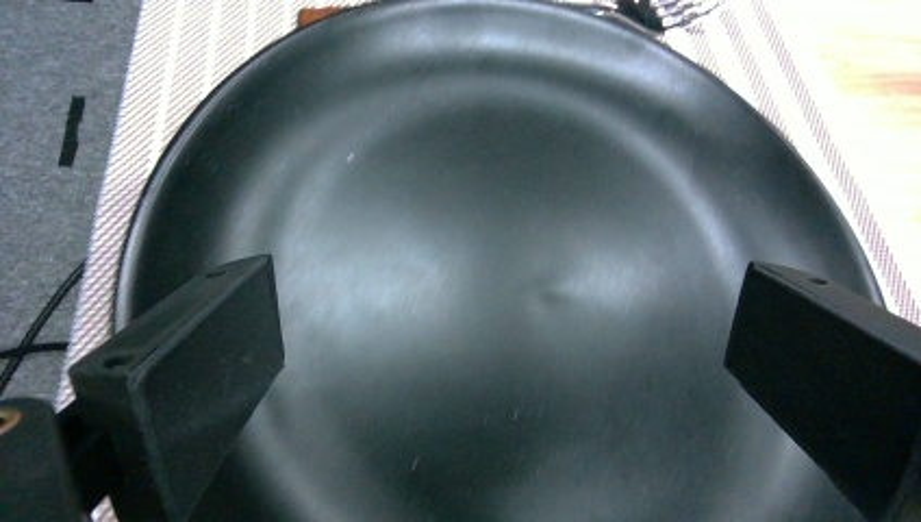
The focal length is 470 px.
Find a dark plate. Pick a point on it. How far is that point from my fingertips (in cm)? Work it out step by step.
Where the fingertips would meet: at (500, 292), depth ≈ 11.4 cm
Dark plate: at (487, 251), depth ≈ 15.1 cm
Ahead = object depth - fingertip depth = 15.1 - 11.4 = 3.7 cm
Right of the fingertips ≈ -0.1 cm
Down from the fingertips ≈ -1.1 cm
Total distance = √(ahead² + right² + down²) = √(3.7² + (-0.1)² + (-1.1)²) = 3.9 cm
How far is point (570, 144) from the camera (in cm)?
17.1
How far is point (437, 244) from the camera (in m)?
0.150
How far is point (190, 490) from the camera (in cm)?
6.4
